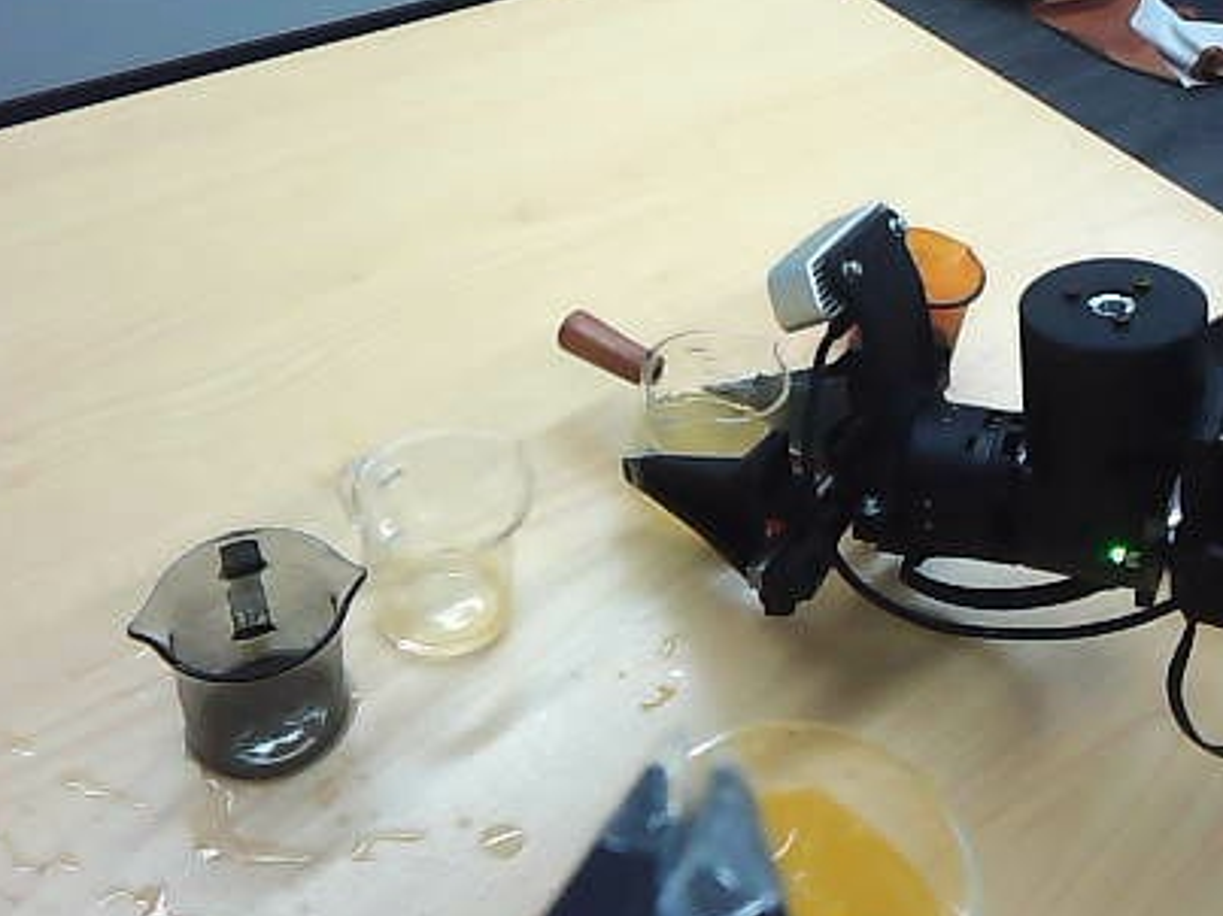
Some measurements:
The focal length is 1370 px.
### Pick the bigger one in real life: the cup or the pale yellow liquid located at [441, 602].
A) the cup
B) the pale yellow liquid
A) the cup

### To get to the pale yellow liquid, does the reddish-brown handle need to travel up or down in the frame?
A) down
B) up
A) down

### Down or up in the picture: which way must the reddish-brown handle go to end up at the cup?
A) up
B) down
B) down

